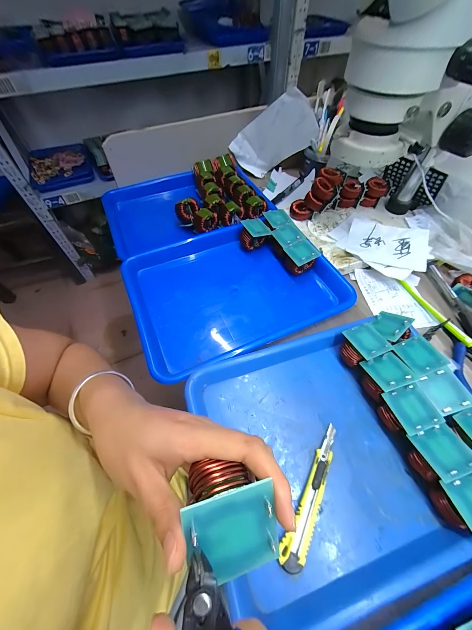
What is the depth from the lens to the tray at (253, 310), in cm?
40.6
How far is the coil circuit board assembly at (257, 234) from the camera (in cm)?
45.1
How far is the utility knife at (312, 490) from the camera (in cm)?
25.8
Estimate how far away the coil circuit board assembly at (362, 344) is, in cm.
32.8
